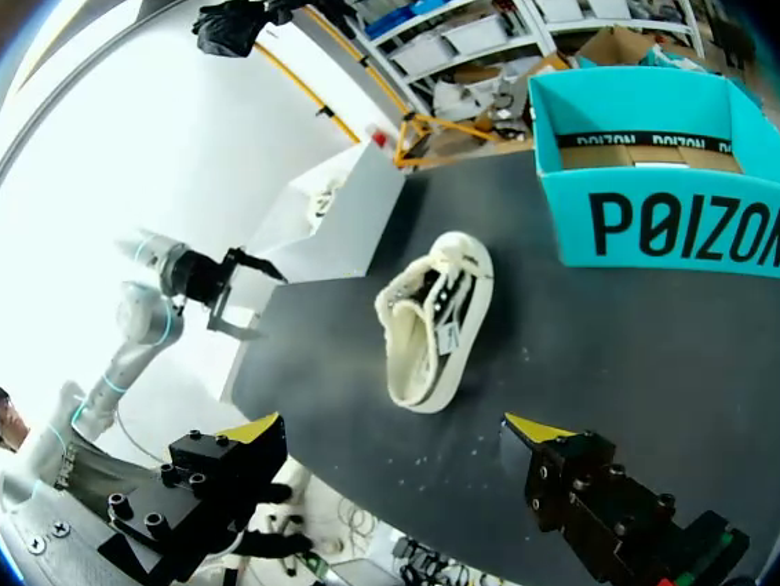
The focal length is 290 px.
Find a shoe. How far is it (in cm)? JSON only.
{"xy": [430, 309], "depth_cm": 32.1}
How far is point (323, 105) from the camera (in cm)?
119.4
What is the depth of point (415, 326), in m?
0.37
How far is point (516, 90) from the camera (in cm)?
125.1
